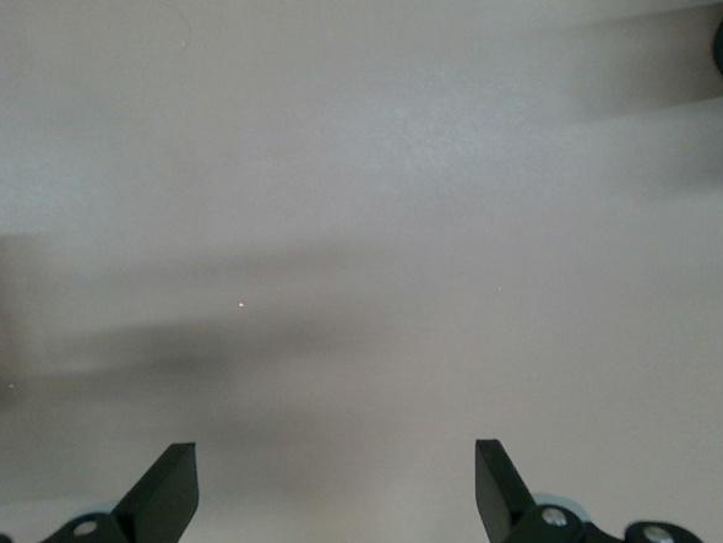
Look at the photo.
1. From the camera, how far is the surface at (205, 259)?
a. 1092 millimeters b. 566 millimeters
b.
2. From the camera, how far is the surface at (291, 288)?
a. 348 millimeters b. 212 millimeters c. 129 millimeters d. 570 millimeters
d.
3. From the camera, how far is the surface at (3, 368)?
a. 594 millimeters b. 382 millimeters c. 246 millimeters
a.
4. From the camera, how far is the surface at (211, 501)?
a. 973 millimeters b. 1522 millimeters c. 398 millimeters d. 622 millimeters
d.
